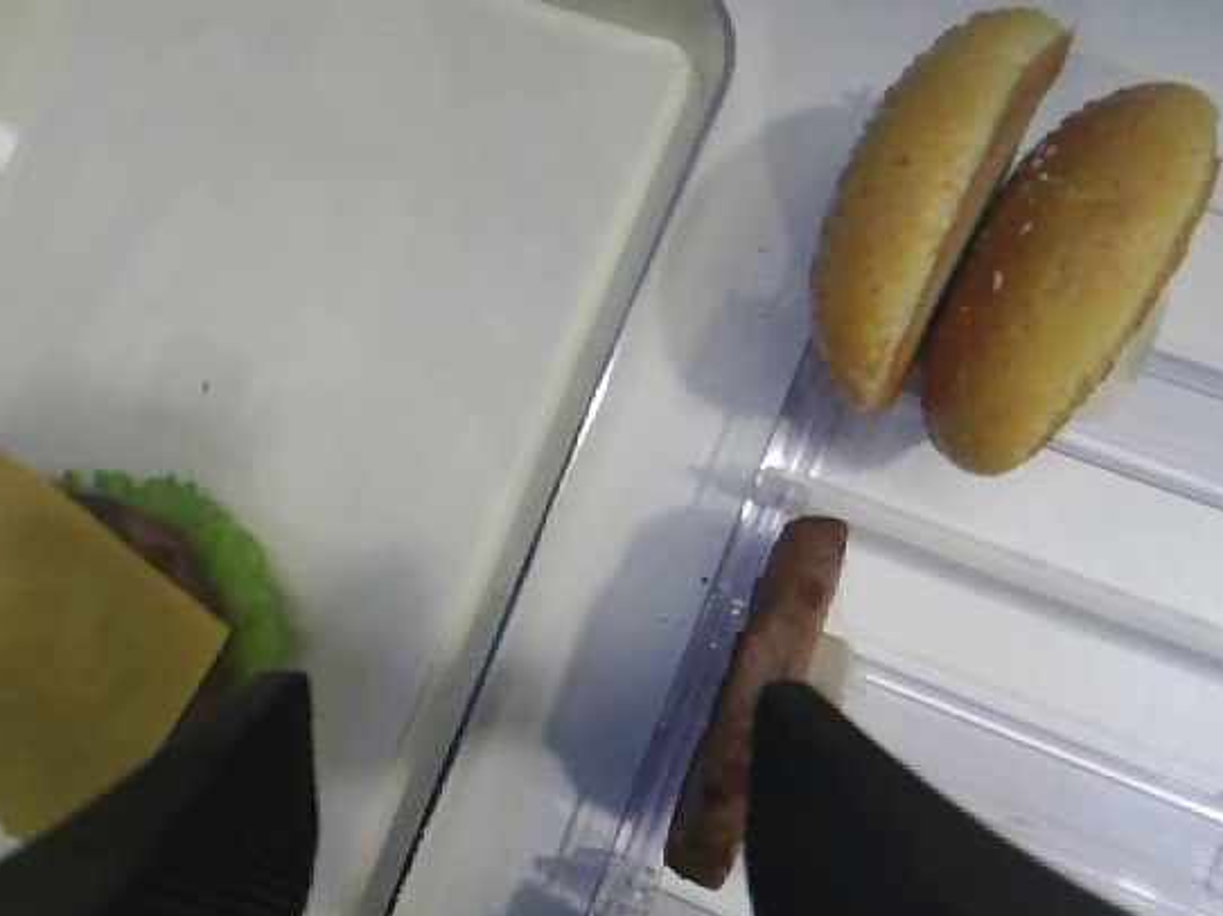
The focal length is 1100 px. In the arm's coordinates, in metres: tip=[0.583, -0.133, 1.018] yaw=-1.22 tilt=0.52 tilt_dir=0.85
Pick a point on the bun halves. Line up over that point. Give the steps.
Bun halves: at (1014, 224)
Where the gripper would land: (724, 646)
Error right in the image ~ 0.068 m
Error up in the image ~ 0.093 m
Image right, in the arm's axes = (cos(yaw), sin(yaw)) = (cos(-1.22), sin(-1.22)) = (0.344, -0.939)
Image up, in the arm's axes = (-sin(yaw), cos(yaw)) = (0.939, 0.344)
Move = error right * image right + error up * image up = 0.068 * (0.344, -0.939) + 0.093 * (0.939, 0.344) = (0.111, -0.032) m
Target = tip + move = (0.583, -0.133) + (0.111, -0.032) = (0.694, -0.165) m
Distance to move = sqrt(0.111**2 + (-0.032)**2) = 0.116 m
Already lined up (within 0.02 m)? 0.116 >= 0.02, so no
